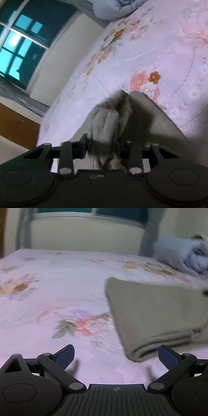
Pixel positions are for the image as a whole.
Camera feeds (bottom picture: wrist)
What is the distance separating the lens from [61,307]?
11.60 inches

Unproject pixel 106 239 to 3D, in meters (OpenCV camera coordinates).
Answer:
(0.023, -0.965, 1.672)

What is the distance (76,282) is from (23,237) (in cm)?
146.3

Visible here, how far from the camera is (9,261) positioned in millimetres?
696

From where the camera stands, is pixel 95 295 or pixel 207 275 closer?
pixel 95 295

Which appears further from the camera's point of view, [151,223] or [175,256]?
[151,223]

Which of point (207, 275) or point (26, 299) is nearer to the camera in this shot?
point (26, 299)

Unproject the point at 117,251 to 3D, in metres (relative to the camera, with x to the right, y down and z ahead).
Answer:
(0.179, -0.841, 1.772)

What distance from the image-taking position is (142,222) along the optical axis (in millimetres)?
1652

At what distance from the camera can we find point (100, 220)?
1.542 metres

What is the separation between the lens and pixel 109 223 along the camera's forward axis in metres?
1.572

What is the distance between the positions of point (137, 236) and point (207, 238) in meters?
0.981

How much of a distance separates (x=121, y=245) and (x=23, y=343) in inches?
73.48

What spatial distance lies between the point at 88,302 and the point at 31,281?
10.51 inches

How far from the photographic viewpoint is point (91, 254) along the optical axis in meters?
1.062

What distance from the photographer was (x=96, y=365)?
179 millimetres

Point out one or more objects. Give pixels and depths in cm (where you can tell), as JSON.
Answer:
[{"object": "pink floral bed", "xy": [46, 296], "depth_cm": 34.0}, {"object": "folded grey knitted pants", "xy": [156, 312]}]

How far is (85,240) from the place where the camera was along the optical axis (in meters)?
1.621
